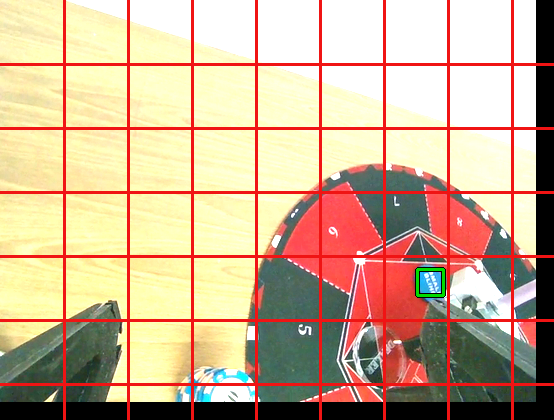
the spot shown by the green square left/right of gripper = right
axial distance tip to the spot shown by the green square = 0.252m
